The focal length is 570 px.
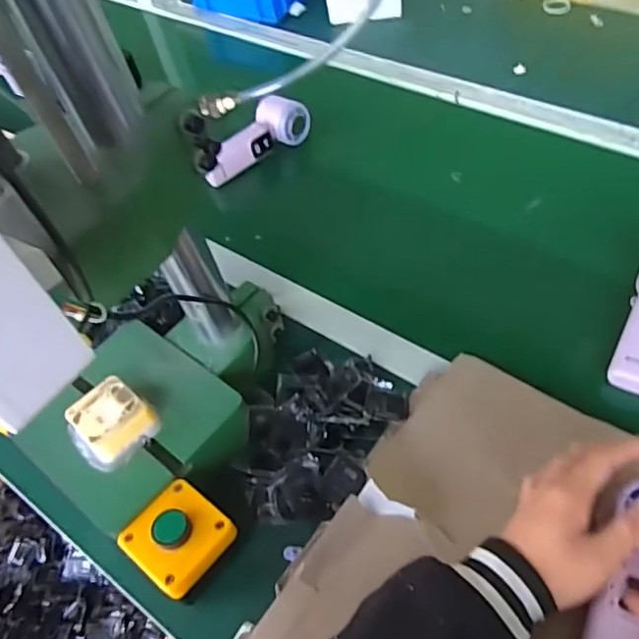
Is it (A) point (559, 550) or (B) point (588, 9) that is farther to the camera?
(B) point (588, 9)

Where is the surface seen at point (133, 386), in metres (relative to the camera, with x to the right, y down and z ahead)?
(-0.168, 0.062, 0.526)

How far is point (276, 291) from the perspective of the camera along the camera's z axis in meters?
0.640

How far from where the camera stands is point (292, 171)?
82.6 cm

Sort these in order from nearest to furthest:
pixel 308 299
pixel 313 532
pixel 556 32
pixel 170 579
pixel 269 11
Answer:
pixel 170 579 < pixel 313 532 < pixel 308 299 < pixel 556 32 < pixel 269 11

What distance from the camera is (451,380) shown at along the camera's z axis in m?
0.535

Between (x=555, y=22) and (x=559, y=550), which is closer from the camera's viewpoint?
(x=559, y=550)

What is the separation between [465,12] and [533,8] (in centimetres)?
11.2

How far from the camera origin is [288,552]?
46.5cm

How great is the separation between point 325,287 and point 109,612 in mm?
529

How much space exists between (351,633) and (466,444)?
0.632 ft

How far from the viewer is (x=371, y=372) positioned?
550mm

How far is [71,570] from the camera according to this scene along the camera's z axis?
0.779 metres

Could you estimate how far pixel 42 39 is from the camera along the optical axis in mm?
326

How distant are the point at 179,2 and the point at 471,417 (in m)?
1.010

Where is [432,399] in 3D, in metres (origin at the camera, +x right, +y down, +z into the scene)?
(0.107, 0.076, 0.524)

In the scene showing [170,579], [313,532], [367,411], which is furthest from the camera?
[367,411]

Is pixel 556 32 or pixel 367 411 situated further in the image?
pixel 556 32

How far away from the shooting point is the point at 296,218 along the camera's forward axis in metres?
0.840

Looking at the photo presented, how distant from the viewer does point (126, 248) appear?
359 mm

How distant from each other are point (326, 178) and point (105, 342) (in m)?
0.413

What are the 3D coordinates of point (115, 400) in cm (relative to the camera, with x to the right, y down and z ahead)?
(-17.3, 7.1, 49.5)

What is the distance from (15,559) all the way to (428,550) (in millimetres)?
653
